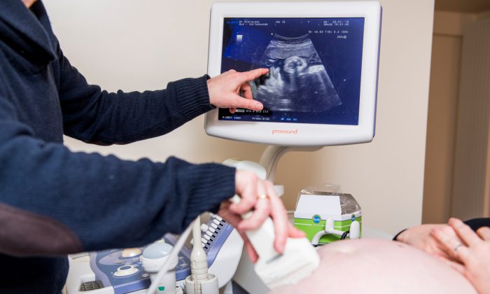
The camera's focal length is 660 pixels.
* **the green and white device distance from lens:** 139 cm
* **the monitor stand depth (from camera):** 149 cm
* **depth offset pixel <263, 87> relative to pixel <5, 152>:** 54 cm
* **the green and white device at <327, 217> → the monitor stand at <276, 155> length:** 19 cm
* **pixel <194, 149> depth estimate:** 174 cm
